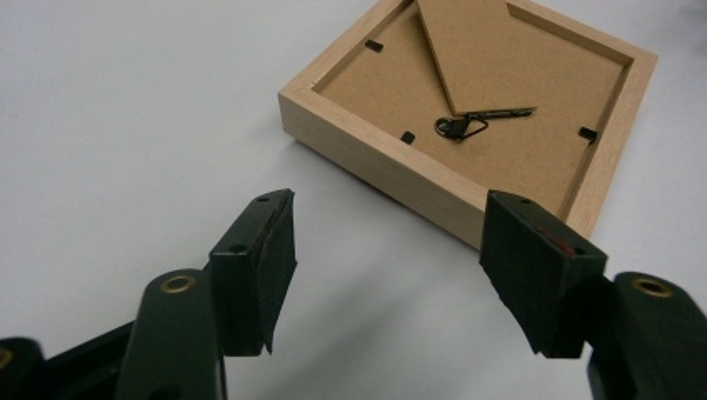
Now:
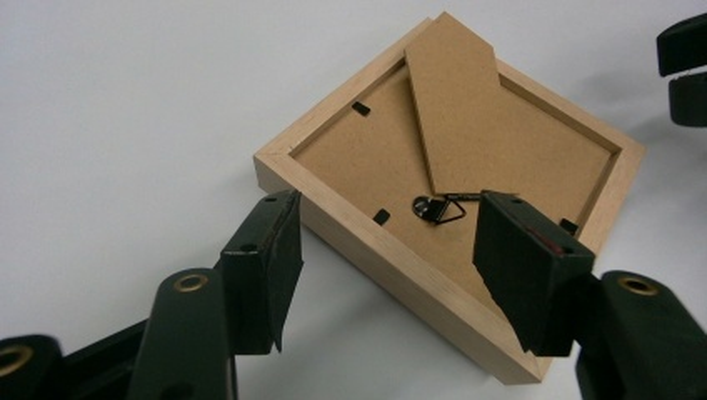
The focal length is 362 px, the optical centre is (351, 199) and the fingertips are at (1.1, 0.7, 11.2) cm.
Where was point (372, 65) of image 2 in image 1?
[380, 4]
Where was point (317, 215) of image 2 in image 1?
[345, 143]
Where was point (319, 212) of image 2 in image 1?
[346, 137]
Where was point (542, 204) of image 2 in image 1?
[560, 116]
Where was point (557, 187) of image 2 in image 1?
[573, 100]
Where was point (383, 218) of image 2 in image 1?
[409, 139]
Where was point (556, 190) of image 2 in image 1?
[572, 103]
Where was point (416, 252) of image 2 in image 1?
[445, 165]
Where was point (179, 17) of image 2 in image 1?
out of view
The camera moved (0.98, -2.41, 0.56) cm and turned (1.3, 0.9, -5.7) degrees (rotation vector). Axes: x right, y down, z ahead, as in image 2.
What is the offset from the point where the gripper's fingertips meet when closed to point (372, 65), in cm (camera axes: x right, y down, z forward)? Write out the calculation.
In image 1: (380, 4)
Lens distortion: small
With the camera's turn undone = (380, 4) rotated by (-1.3, -0.9, 5.7) degrees = (393, 18)
Shift in y = 18 - 65 = -47 px
Pixels from centre = 18 - 199 = -181 px
Depth = (focal length · move down - pixels from centre · move ahead) / shift = (362 · (-2.41) - (-181) · 0.56) / (-47) = (-872.42 - (-101.36)) / (-47) = -771.06 / (-47) = 16.4 cm
Right of the camera = (x - centre x) · depth / focal length = (372 - 351) · 16.4 / 362 = 1.0 cm
Down from the camera = (y - centre y) · depth / focal length = (65 - 199) · 16.4 / 362 = -6.1 cm
Offset = (right, down, depth) - fingertips = (1.0, -6.1, 16.4) - (1.1, 0.7, 11.2) = (-0.1, -6.8, 5.2) cm
Between the fingers? no
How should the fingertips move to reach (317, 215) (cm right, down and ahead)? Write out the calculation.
In image 1: (345, 143)
Lens distortion: small
With the camera's turn undone = (345, 143) rotated by (-1.3, -0.9, 5.7) degrees = (345, 151)
Shift in y = 151 - 215 = -64 px
Pixels from centre = 151 - 199 = -48 px
Depth = (focal length · move down - pixels from centre · move ahead) / shift = (362 · (-2.41) - (-48) · 0.56) / (-64) = (-872.42 - (-26.88)) / (-64) = -845.54 / (-64) = 13.2 cm
Right of the camera = (x - centre x) · depth / focal length = (317 - 351) · 13.2 / 362 = -1.2 cm
Down from the camera = (y - centre y) · depth / focal length = (215 - 199) · 13.2 / 362 = 0.6 cm
Offset = (right, down, depth) - fingertips = (-1.2, 0.6, 13.2) - (1.1, 0.7, 11.2) = (-2.3, -0.1, 2.0) cm
Between the fingers? no
